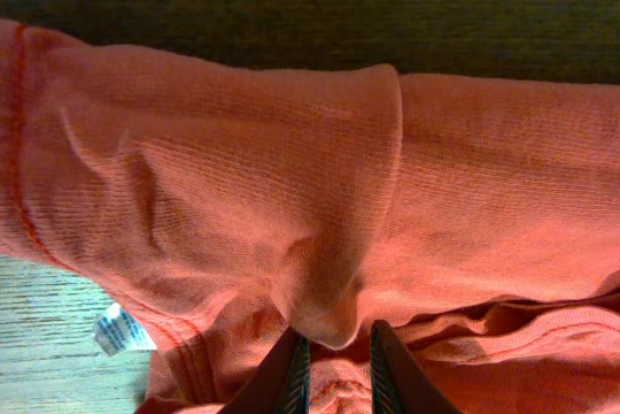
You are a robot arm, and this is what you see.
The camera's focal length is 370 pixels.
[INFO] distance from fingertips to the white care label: 7 centimeters
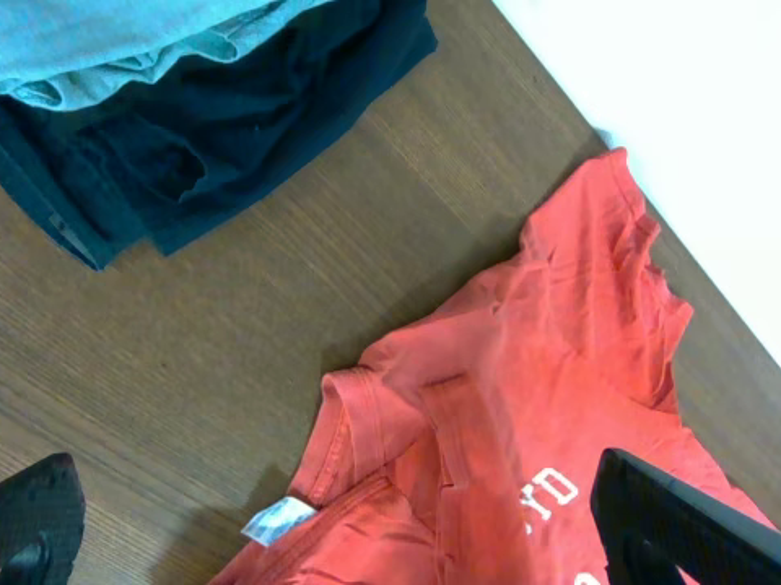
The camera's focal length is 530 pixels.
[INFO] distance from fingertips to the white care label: 25 centimeters
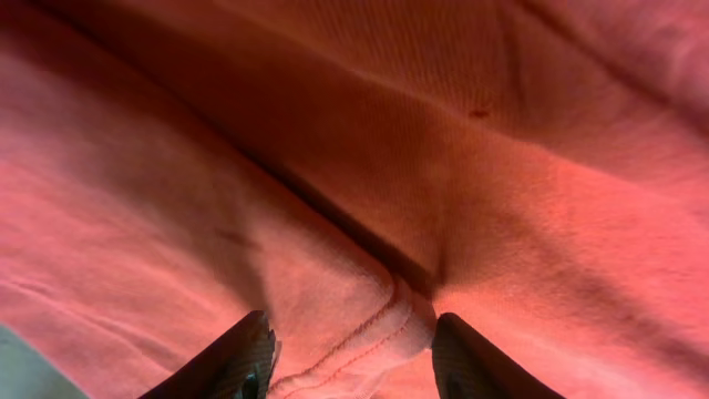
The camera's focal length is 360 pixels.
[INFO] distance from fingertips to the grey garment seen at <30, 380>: 16 centimeters
